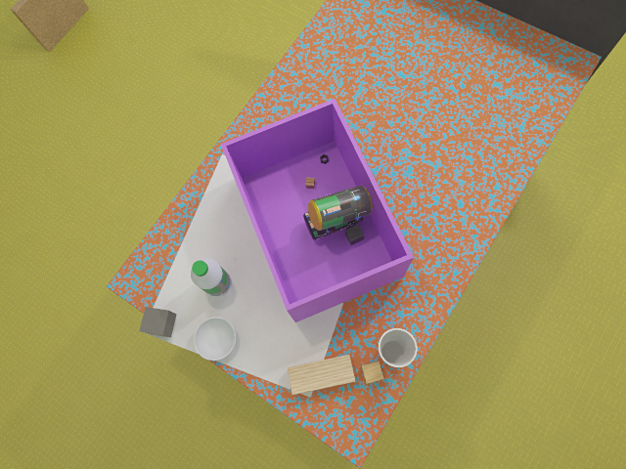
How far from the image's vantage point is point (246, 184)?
121.3cm

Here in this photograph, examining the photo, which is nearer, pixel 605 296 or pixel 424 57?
pixel 424 57

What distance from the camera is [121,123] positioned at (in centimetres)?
200.7

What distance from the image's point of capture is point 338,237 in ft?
3.799

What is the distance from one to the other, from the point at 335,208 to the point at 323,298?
18.4 cm

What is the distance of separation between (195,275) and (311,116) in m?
0.415

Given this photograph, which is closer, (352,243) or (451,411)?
(352,243)

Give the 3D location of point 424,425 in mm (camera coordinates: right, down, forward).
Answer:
(353, 604, 1605)

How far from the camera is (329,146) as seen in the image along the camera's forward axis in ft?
4.033

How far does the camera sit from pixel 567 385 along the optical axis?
63.56 inches

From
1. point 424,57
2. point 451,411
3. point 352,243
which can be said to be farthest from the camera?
point 451,411

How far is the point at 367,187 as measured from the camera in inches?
42.21

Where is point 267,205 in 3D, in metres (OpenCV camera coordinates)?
(-0.107, -0.068, 1.193)

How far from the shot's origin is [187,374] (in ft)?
5.573

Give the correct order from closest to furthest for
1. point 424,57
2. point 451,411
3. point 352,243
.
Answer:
point 352,243 < point 424,57 < point 451,411

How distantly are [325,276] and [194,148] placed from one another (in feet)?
3.429

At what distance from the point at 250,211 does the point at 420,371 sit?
3.079 feet

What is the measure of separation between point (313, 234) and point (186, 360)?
2.802 feet

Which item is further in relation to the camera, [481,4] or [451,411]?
[451,411]

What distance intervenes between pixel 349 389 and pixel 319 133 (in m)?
0.571

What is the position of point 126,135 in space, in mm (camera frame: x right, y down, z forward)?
(-735, -391, 1990)

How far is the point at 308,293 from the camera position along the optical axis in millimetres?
1124

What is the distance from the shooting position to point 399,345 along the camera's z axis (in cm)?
107.8
